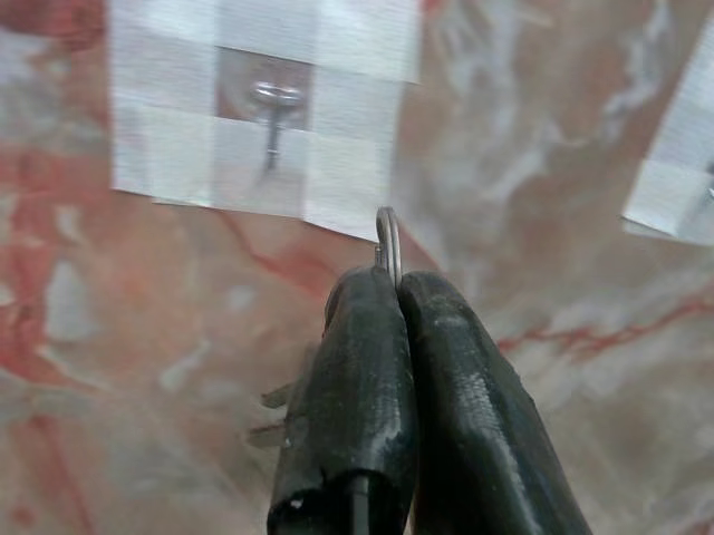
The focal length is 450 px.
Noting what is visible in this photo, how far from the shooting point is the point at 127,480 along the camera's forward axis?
21.5 cm

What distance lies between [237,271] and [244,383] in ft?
0.185

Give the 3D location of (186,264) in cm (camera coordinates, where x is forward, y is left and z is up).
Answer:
(17.8, 6.7, -0.1)

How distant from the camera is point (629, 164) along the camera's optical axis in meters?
0.199

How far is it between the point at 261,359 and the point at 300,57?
0.127 meters

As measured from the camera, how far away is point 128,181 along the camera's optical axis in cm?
16.2

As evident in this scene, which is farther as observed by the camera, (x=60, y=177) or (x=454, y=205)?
(x=454, y=205)

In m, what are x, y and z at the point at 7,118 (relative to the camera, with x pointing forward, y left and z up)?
(0.148, 0.116, 0.048)

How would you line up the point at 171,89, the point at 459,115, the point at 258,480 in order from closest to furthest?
the point at 171,89
the point at 459,115
the point at 258,480

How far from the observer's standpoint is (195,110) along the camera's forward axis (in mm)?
157

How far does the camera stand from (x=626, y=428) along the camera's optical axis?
0.273 metres

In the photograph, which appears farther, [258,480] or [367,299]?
[258,480]

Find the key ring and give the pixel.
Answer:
(386, 240)

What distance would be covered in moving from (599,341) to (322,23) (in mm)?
207

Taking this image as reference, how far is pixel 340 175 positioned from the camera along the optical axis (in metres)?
0.176

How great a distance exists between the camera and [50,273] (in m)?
0.170

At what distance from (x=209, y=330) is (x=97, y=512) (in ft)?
0.382

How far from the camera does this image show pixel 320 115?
165 mm
